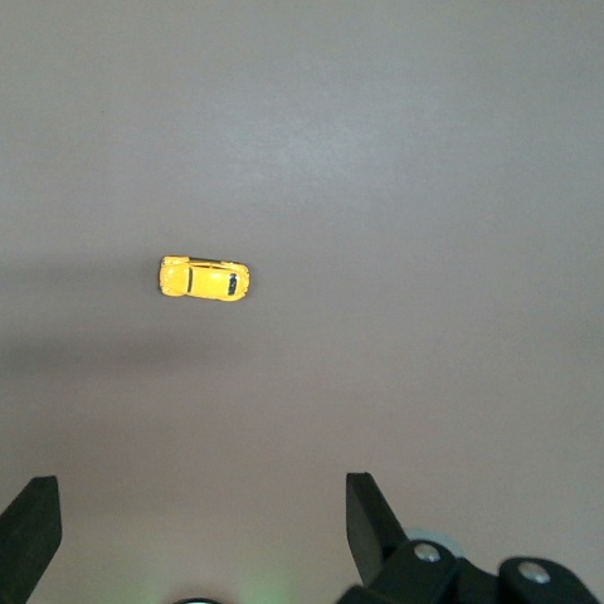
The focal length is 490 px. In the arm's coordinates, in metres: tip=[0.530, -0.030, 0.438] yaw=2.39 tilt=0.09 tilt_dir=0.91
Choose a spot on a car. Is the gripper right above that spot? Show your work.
Car: at (199, 277)
Spot straight below the gripper: (221, 282)
Gap right in the image ≈ -0.026 m
Gap up in the image ≈ 0.007 m
Image right, in the arm's axes = (cos(yaw), sin(yaw)) = (cos(2.39), sin(2.39)) = (-0.731, 0.683)
Image up, in the arm's axes = (-sin(yaw), cos(yaw)) = (-0.683, -0.731)
Move = gap right × image right + gap up × image up = -0.026 × (-0.731, 0.683) + 0.007 × (-0.683, -0.731) = (0.014, -0.023) m
Goal = tip + move = (0.530, -0.030) + (0.014, -0.023) = (0.544, -0.053) m
Length of the move = √(0.014² + (-0.023)²) = 0.027 m
Lined up (within 0.02 m)? 0.027 ≥ 0.02, so no
